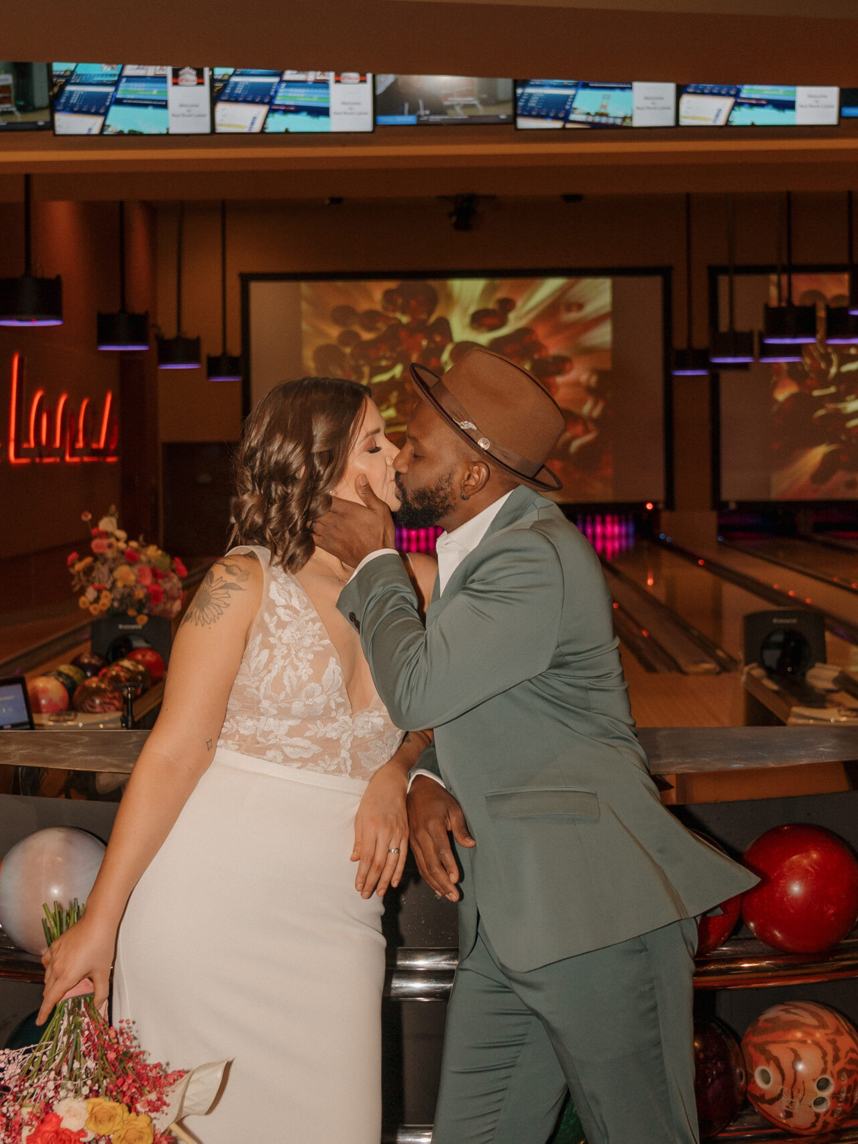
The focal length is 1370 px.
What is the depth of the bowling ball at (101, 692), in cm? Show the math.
Edge pixels: (72, 703), (125, 703)
True span ≈ 16.7 cm
Apparent span = 125 − 72 = 53 px
Distance = focal length × true span ÷ apparent span = 1370 × 16.7 ÷ 53 = 431.7 cm
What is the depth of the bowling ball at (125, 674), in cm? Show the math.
Edge pixels: (95, 677), (152, 684)
True span ≈ 18.8 cm
Apparent span = √((152 − 95)² + (684 − 677)²) = 57 px
Distance = focal length × true span ÷ apparent span = 1370 × 18.8 ÷ 57 = 451.9 cm
